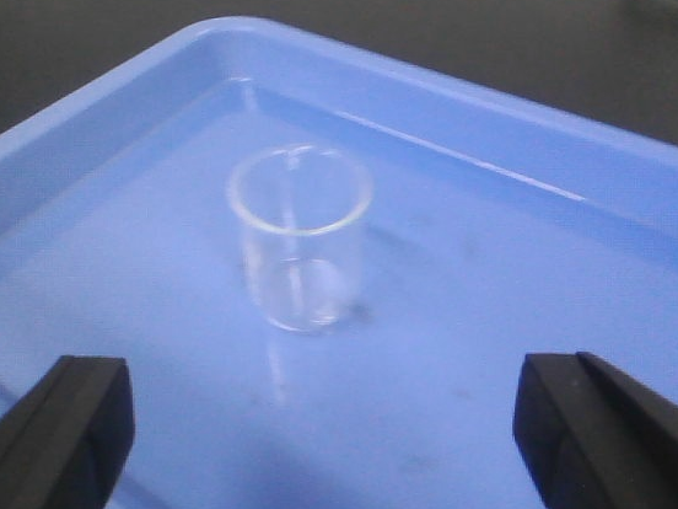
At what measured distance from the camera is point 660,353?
0.24 meters

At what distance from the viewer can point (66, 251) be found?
258 mm

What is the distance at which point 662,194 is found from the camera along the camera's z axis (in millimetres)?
276

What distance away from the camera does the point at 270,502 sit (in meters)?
0.19

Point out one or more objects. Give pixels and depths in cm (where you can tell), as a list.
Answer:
- blue tray [526,331]: 24.5 cm
- beaker [300,239]

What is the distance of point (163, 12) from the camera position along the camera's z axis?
42.4 cm

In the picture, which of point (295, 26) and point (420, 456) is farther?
point (295, 26)

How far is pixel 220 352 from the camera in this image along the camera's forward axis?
230 millimetres

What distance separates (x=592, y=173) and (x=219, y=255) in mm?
176

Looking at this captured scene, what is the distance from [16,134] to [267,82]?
0.14 meters

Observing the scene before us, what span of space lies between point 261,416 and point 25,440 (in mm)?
136

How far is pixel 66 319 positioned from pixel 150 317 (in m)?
0.03

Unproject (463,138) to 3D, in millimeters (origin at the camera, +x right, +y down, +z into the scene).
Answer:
(63, -59, 307)

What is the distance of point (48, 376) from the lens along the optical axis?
9.7cm

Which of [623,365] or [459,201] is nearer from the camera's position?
[623,365]

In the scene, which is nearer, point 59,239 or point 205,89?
point 59,239

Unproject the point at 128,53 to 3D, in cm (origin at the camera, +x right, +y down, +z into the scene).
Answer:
(-13.2, -12.6, 37.7)

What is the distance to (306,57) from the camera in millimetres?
331
